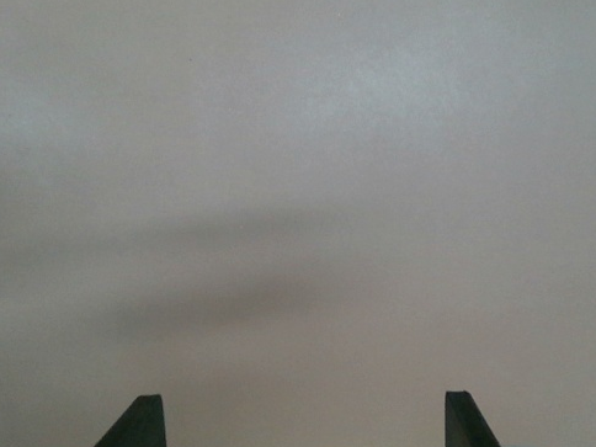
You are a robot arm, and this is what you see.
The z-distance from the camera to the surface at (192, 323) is 666 millimetres.
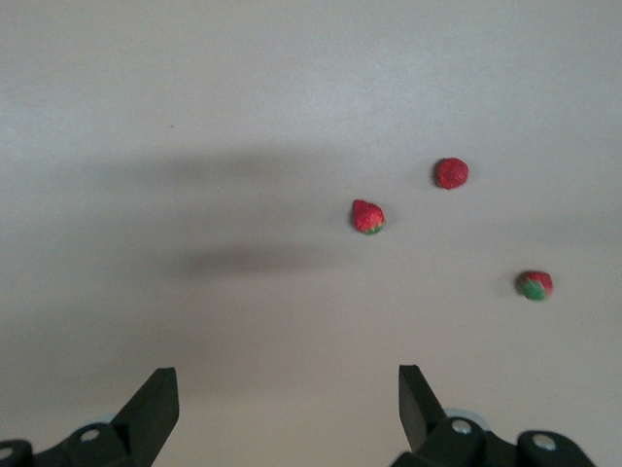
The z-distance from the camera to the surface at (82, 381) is 461 millimetres.
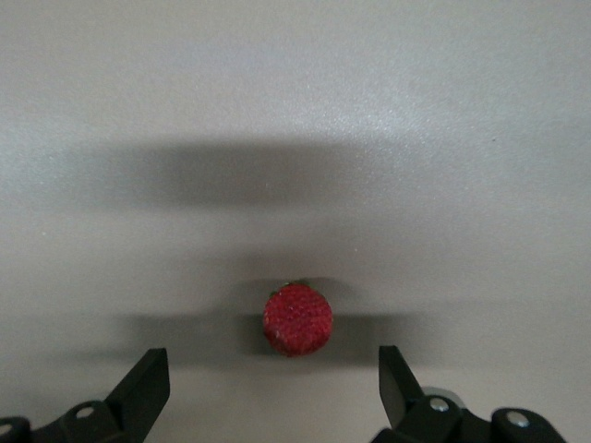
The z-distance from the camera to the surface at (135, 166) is 163 millimetres.
